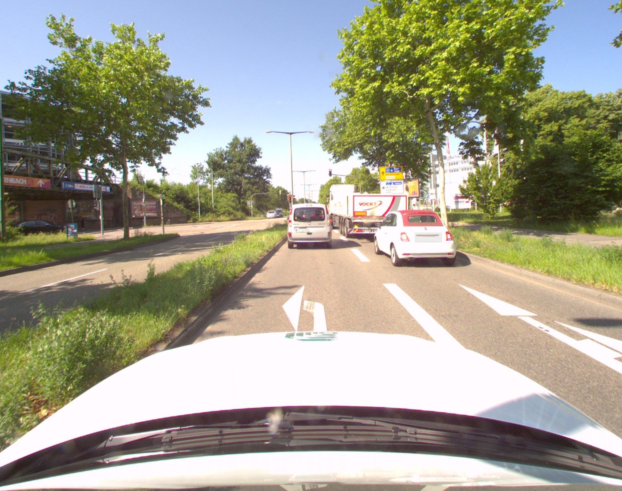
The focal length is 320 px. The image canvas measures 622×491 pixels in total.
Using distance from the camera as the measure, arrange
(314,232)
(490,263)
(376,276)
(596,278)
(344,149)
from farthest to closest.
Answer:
(344,149)
(314,232)
(490,263)
(376,276)
(596,278)

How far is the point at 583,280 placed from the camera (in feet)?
19.1

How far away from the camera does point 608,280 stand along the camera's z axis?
5.44 meters

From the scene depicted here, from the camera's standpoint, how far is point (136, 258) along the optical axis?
41.7 ft

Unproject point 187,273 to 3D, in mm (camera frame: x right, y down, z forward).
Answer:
(-2572, 554, 6767)

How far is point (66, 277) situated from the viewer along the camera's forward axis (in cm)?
910

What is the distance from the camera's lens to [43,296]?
266 inches

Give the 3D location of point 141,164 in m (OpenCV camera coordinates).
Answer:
(-12.39, -5.86, 22.92)

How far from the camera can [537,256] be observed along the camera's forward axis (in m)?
8.04

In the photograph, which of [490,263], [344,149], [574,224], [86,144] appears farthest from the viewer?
[344,149]

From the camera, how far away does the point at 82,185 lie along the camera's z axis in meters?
41.1

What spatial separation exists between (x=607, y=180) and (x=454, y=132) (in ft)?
24.6

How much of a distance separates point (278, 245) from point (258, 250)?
330 cm

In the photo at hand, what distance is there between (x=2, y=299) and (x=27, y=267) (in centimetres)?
499

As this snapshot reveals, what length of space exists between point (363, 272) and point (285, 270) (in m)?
1.99

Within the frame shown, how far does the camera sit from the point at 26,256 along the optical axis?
1149cm

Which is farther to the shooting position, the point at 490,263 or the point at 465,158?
the point at 465,158

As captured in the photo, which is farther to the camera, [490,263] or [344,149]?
[344,149]

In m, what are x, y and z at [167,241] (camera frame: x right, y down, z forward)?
(-9.41, -0.31, 21.17)

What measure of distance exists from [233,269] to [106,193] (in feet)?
161

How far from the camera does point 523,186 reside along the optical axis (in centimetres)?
1942

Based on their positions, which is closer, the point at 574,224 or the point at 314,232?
the point at 314,232

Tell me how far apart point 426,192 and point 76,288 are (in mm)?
47575
